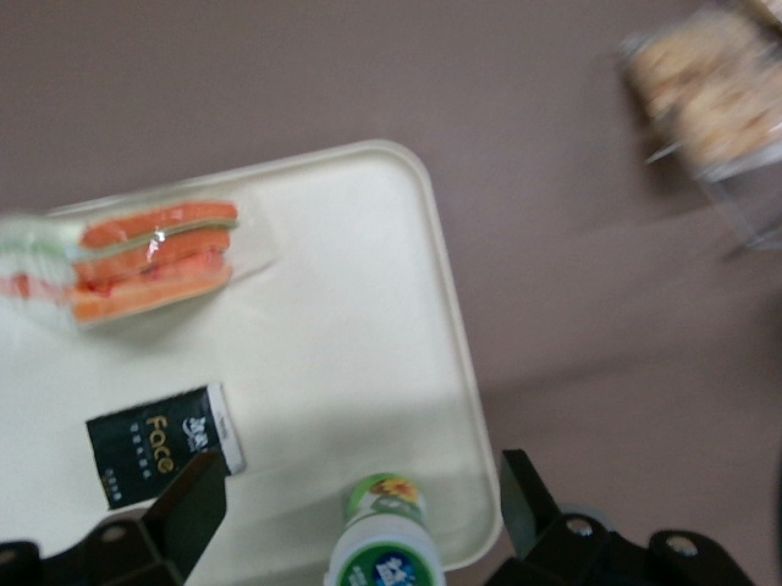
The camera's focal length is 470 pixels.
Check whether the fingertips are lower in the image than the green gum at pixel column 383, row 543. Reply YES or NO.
NO.

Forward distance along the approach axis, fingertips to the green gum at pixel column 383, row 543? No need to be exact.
5 cm.

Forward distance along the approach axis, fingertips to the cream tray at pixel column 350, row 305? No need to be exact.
15 cm.

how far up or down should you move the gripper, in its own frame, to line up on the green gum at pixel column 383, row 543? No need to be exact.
Down: 7 cm.

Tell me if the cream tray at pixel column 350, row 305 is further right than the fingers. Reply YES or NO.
NO.

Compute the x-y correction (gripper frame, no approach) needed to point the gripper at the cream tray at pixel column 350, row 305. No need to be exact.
Left: 2 cm, then up: 3 cm.

